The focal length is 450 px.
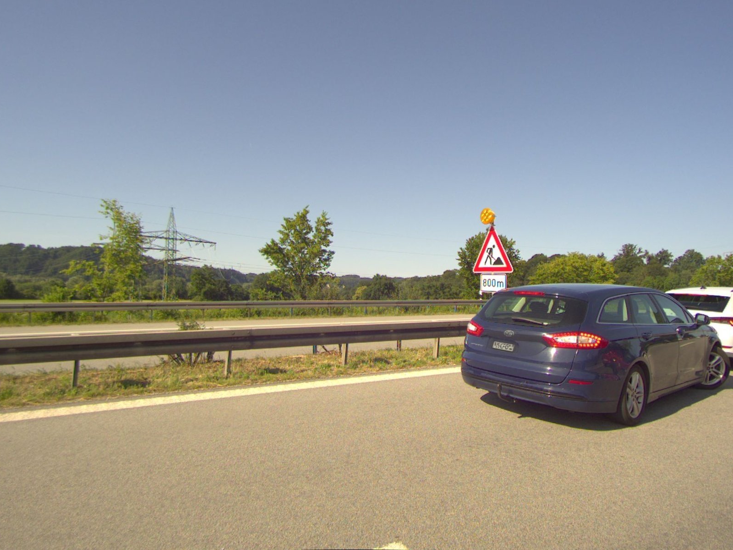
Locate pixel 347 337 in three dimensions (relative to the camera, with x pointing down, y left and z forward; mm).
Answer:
(980, 312, 7344)

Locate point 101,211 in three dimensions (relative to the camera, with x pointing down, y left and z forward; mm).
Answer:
(-2973, 12819, 21517)

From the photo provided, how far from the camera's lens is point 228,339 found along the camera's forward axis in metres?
6.38

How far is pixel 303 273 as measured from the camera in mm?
27588

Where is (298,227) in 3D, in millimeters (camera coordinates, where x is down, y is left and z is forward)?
(-2900, 4315, 28493)

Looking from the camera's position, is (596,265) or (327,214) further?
(596,265)

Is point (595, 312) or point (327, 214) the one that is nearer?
point (595, 312)

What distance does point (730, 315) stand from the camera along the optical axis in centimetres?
812

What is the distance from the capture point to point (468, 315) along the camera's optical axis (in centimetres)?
533

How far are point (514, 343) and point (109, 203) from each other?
864 inches

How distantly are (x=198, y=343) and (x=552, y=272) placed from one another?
4551 cm

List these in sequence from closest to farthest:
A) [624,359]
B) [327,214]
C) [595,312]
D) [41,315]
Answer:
[624,359]
[595,312]
[41,315]
[327,214]

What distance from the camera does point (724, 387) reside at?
262 inches

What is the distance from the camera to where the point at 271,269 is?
28251 mm

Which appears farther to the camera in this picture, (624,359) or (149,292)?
(149,292)

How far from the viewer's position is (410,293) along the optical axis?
29.1 metres

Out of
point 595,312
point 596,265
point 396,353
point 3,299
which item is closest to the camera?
point 595,312

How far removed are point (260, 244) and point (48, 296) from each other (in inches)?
455

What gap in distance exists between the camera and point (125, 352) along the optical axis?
5.69m

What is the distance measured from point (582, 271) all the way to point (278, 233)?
1300 inches

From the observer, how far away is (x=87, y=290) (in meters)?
21.3

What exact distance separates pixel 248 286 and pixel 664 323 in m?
25.6

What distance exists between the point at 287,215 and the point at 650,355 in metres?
25.2
